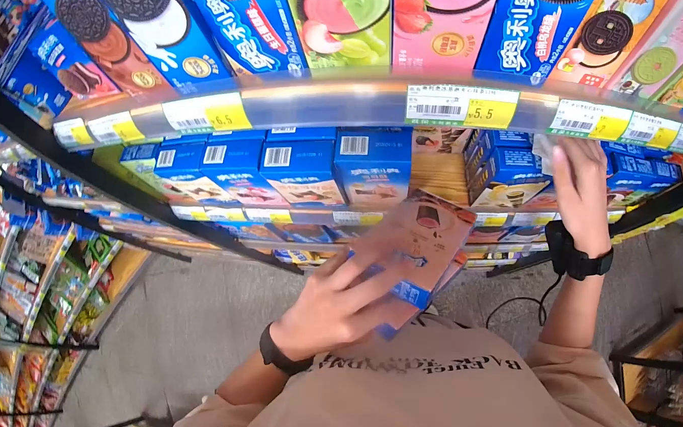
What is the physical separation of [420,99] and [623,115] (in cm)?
17.5

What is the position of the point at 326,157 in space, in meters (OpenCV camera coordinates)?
(-0.017, -0.062, 0.343)

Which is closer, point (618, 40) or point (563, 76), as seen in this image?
point (618, 40)

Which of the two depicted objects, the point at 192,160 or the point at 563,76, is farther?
the point at 192,160

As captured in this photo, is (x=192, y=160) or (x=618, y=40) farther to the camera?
(x=192, y=160)

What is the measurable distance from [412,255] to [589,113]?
0.666 feet

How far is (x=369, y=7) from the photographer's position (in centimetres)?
13.6

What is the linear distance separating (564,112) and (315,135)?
26.3 cm

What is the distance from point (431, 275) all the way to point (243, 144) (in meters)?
0.265

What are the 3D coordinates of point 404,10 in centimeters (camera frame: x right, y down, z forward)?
(3.0, -10.7, 13.6)

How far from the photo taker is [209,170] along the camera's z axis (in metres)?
0.368

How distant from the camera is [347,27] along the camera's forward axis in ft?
0.497

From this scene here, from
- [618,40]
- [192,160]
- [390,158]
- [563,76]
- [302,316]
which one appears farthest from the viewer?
[192,160]

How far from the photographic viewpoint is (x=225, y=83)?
0.659 feet

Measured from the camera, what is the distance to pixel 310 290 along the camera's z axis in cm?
28.8

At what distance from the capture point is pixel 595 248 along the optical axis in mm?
250

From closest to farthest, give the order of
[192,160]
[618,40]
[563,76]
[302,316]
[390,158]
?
[618,40] < [563,76] < [302,316] < [390,158] < [192,160]

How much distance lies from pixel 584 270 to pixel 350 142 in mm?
305

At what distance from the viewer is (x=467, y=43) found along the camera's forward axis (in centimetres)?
15.1

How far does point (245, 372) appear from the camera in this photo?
0.313 m

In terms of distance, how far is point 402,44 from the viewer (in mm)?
162

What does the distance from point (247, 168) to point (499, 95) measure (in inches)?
11.20

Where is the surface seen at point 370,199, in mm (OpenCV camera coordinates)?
(41, -20, 448)
